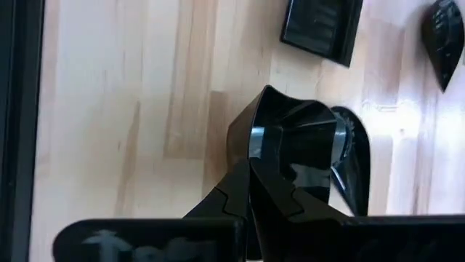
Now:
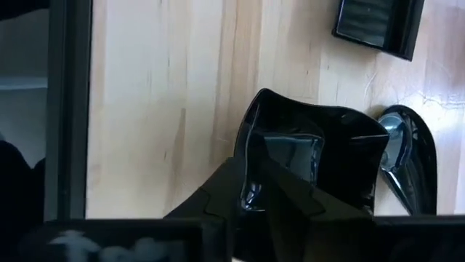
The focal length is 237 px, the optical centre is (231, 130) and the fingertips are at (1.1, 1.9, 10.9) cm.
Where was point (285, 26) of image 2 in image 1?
[238, 30]
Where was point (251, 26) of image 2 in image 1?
[206, 28]
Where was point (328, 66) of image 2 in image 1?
[278, 70]
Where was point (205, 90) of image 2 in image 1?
[160, 86]
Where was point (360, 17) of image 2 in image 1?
[306, 27]
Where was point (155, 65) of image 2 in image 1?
[110, 60]
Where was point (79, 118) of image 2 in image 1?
[28, 108]
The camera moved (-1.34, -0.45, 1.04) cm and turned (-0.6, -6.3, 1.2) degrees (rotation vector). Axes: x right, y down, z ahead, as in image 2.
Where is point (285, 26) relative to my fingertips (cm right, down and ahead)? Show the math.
Match in image 1: (238, 30)
Lens distortion: small
Corrected for the turn = (238, 30) rotated by (0.6, 6.3, -1.2) degrees = (262, 26)
Parallax in x = 262 - 285 = -23 px
Pixels from centre = 262 - 231 = 31 px
Depth = (focal length * move right - pixels from centre * move ahead) / parallax = (237 * (-1.34) - 31 * 1.04) / (-23) = (-317.58 - 32.24) / (-23) = -349.82 / (-23) = 15.2 cm
Right of the camera = (x - centre x) * depth / focal length = (285 - 231) * 15.2 / 237 = 3.5 cm
Down from the camera = (y - centre y) * depth / focal length = (26 - 130) * 15.2 / 237 = -6.7 cm
Offset = (right, down, depth) - fingertips = (3.5, -6.7, 15.2) - (1.1, 1.9, 10.9) = (2.4, -8.6, 4.3) cm
Would the fingertips close on that exact spot? no
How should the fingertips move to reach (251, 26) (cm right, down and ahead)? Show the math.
Match in image 1: (206, 28)
Lens distortion: small
Corrected for the turn = (206, 28) rotated by (0.6, 6.3, -1.2) degrees = (230, 26)
Parallax in x = 230 - 251 = -21 px
Pixels from centre = 230 - 231 = -1 px
Depth = (focal length * move right - pixels from centre * move ahead) / parallax = (237 * (-1.34) - (-1) * 1.04) / (-21) = (-317.58 - (-1.04)) / (-21) = -316.54 / (-21) = 15.1 cm
Right of the camera = (x - centre x) * depth / focal length = (251 - 231) * 15.1 / 237 = 1.3 cm
Down from the camera = (y - centre y) * depth / focal length = (26 - 130) * 15.1 / 237 = -6.6 cm
Offset = (right, down, depth) - fingertips = (1.3, -6.6, 15.1) - (1.1, 1.9, 10.9) = (0.2, -8.5, 4.2) cm
Would the fingertips close on that exact spot? no
